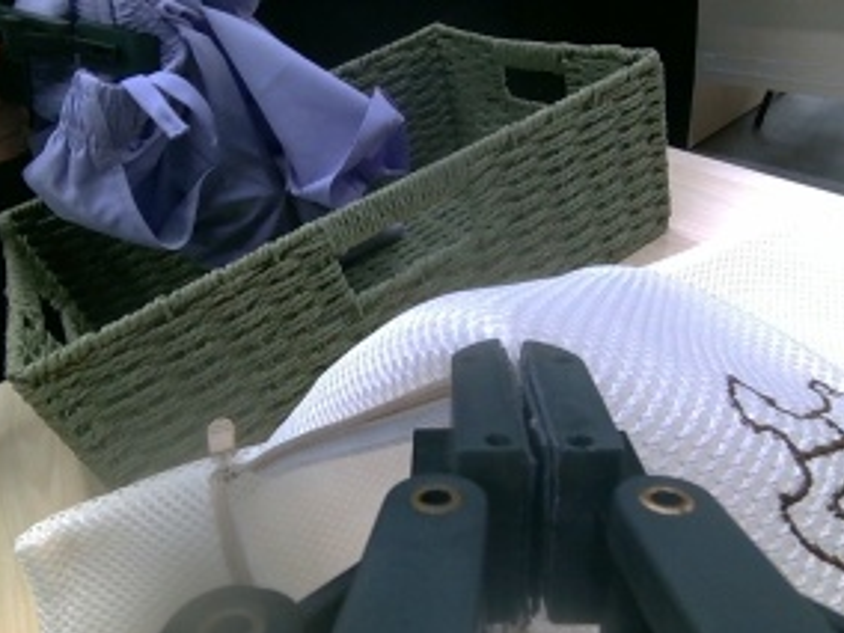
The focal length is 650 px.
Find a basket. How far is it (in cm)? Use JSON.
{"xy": [417, 283], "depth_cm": 35.4}
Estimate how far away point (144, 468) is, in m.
0.316
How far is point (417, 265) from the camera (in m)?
0.351
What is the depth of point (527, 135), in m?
0.351
